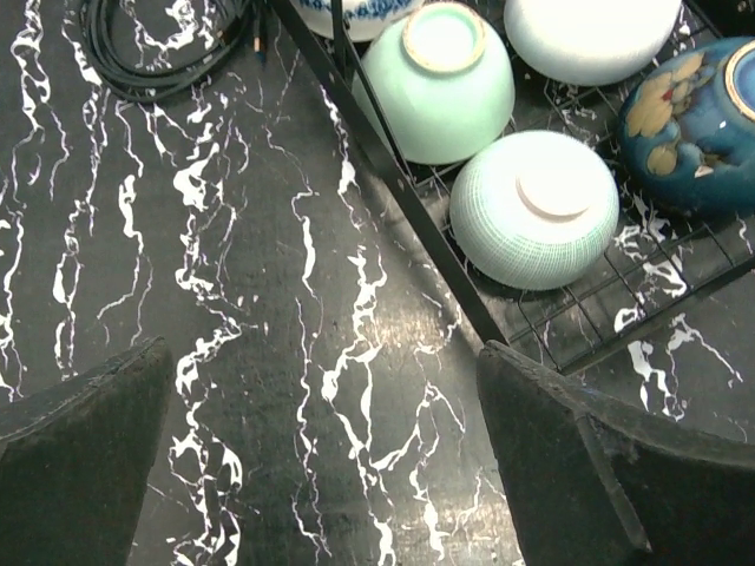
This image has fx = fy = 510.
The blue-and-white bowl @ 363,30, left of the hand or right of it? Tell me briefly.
Right, that's it.
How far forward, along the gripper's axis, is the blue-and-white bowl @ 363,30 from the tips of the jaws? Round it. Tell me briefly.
0.30 m more.
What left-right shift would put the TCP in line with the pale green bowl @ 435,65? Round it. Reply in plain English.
0.07 m right to line up with the pale green bowl @ 435,65.
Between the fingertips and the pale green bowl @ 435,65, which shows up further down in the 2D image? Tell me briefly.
The fingertips are further down in the 2D image.
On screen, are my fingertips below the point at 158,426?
No.
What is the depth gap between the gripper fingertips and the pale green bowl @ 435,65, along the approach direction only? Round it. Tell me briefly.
0.24 m more.
